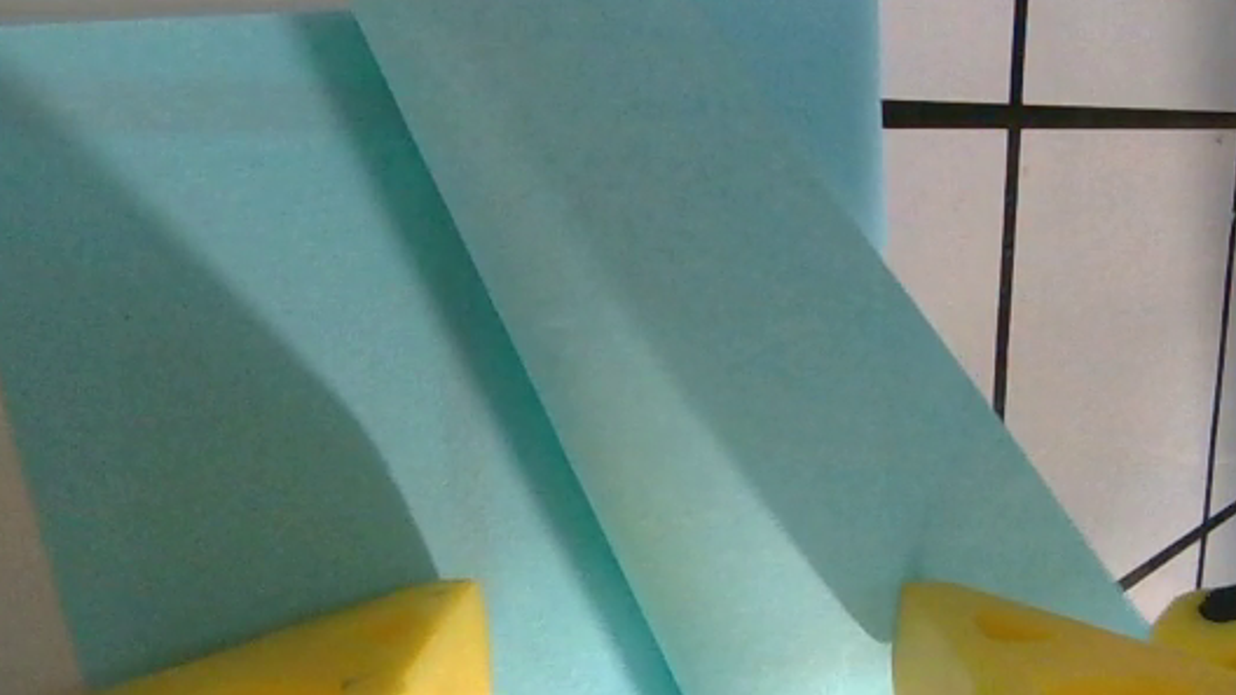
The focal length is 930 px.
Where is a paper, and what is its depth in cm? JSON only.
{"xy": [783, 448], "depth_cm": 9.4}
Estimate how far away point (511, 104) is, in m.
0.085
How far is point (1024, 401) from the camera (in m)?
0.163
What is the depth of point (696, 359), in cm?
9.1
